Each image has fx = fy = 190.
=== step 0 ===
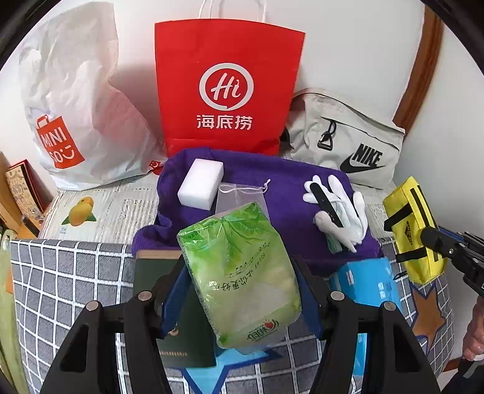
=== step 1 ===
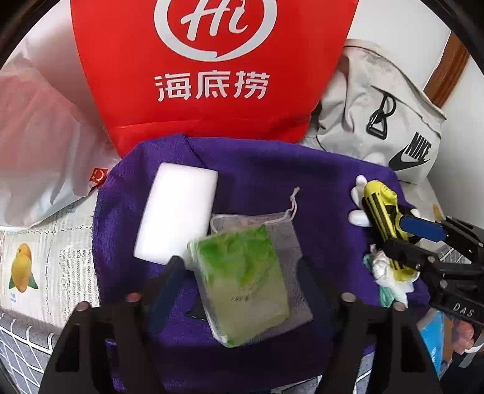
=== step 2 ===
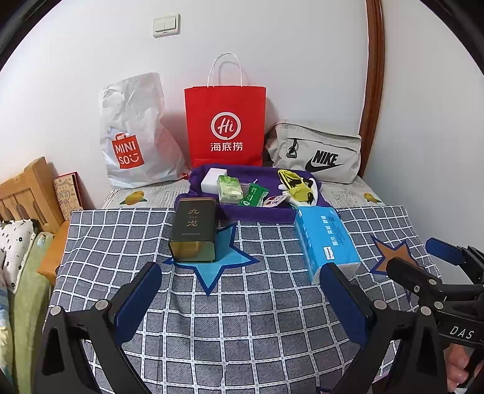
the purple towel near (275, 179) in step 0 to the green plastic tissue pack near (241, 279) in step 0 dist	28 centimetres
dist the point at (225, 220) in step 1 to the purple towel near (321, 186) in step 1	12 centimetres
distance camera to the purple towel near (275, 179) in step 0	36 centimetres
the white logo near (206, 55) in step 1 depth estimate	12 centimetres
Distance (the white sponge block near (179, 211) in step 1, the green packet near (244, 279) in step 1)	7 centimetres
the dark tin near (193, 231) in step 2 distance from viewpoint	31 centimetres
